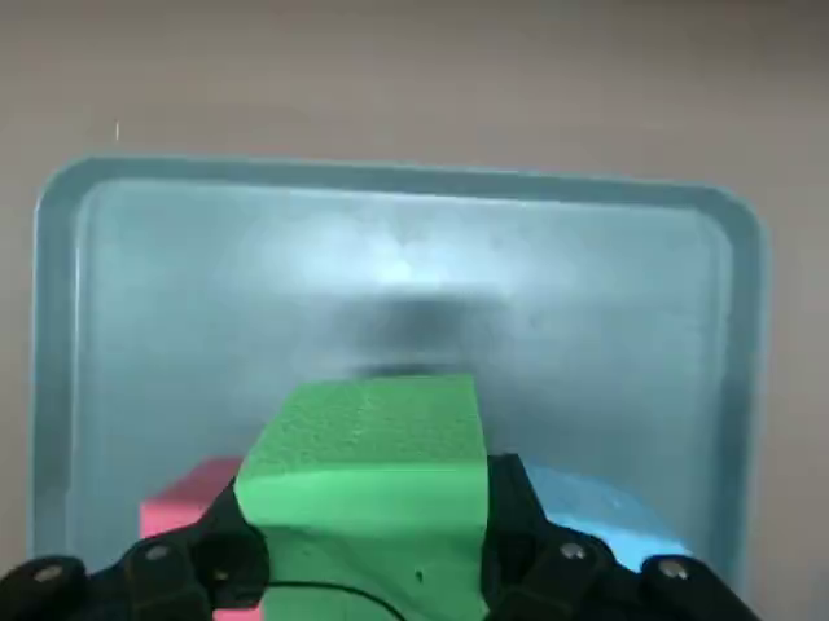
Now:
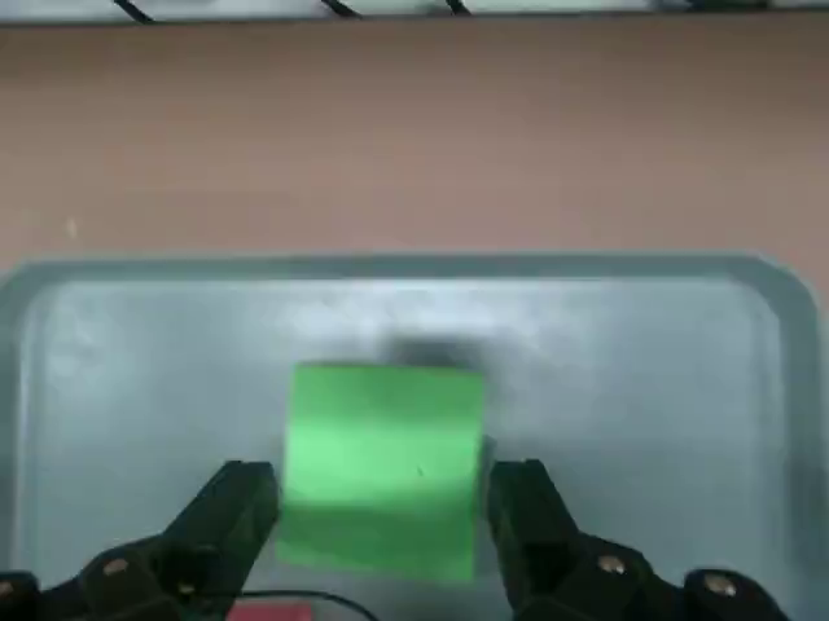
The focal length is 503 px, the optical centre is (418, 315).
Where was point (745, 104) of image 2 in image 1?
[724, 56]
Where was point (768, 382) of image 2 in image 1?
[718, 301]
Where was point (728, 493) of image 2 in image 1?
[675, 391]
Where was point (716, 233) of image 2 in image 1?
[688, 171]
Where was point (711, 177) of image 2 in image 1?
[688, 122]
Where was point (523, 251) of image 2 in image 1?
[520, 177]
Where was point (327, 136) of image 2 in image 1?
[351, 64]
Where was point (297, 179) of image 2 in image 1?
[323, 103]
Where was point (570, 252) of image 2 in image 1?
[560, 181]
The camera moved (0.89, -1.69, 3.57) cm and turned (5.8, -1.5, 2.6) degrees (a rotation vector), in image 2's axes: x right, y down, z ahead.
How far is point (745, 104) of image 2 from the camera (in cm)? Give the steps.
Match in image 1: (724, 56)
Lens distortion: small
Without the rotation = (724, 56) rotated by (-5.8, 1.5, -2.6) degrees = (717, 101)
Shift in x = 717 - 745 = -28 px
Pixels from centre = 717 - 418 = 299 px
Depth = (focal length · move right - pixels from centre · move ahead) / shift = (503 · 0.89 - 299 · 3.57) / (-28) = (447.67 - 1067.43) / (-28) = -619.76 / (-28) = 22.1 cm
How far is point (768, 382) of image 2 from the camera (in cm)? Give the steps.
Match in image 1: (718, 301)
Lens distortion: small
Without the rotation = (718, 301) rotated by (-5.8, 1.5, -2.6) degrees = (737, 338)
Shift in y = 338 - 382 = -44 px
Pixels from centre = 338 - 315 = 23 px
Depth = (focal length · move down - pixels from centre · move ahead) / shift = (503 · (-1.69) - 23 · 3.57) / (-44) = (-850.07 - 82.11) / (-44) = -932.18 / (-44) = 21.2 cm
